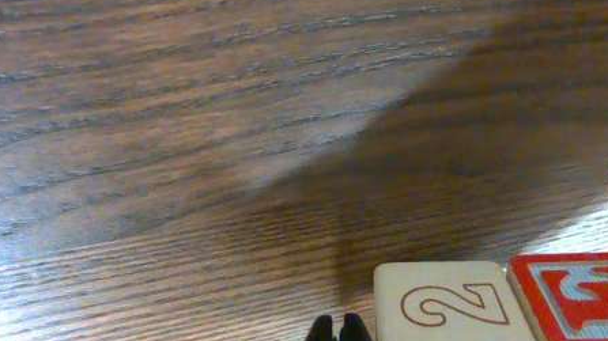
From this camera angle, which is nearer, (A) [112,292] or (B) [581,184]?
(A) [112,292]

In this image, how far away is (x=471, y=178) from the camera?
100 millimetres

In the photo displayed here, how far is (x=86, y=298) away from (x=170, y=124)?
0.039 metres

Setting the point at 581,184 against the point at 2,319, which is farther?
the point at 581,184

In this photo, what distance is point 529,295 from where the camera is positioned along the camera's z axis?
0.082 m

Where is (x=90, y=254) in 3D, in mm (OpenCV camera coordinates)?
(-39, 16, 85)

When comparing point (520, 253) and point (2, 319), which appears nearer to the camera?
point (2, 319)

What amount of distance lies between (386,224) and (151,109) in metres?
0.054

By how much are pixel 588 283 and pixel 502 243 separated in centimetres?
2.8

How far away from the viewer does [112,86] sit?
0.075 metres

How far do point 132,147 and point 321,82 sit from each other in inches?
1.40

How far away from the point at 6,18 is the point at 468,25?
0.256 feet

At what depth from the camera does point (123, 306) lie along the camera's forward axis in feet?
0.298

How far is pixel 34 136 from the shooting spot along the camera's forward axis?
0.248ft

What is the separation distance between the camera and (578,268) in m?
0.088

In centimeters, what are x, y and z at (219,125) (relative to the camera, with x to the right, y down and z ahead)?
(-1.5, -0.8, 8.2)

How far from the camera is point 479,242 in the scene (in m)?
0.108

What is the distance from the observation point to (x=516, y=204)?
106 mm

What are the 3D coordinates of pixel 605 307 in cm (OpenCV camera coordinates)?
(5.7, 2.6, 7.7)

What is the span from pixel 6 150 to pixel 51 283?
26 millimetres

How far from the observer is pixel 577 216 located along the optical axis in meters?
0.113
